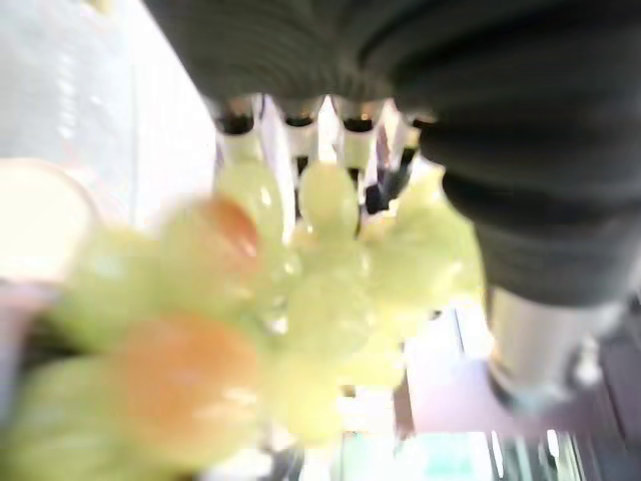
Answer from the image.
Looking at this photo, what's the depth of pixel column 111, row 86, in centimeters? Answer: 64.0 cm
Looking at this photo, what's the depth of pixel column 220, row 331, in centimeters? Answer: 7.2 cm
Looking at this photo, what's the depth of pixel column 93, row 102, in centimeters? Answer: 59.4 cm
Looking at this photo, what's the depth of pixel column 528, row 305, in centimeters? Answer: 7.6 cm
